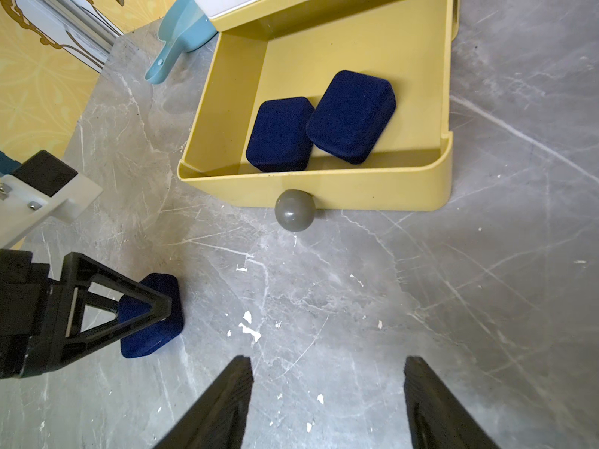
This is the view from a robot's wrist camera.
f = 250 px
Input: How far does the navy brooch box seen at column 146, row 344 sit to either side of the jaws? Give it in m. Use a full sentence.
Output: With respect to the gripper tips, the lateral displacement of the navy brooch box seen at column 146, row 344 is 0.152 metres left.
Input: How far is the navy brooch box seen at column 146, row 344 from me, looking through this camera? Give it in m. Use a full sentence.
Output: The distance from the camera to the navy brooch box seen at column 146, row 344 is 0.215 metres.
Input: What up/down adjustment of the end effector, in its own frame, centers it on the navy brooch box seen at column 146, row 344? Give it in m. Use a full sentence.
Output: The up/down offset of the navy brooch box seen at column 146, row 344 from the tool axis, in the end effector's frame, is 0.093 metres down.
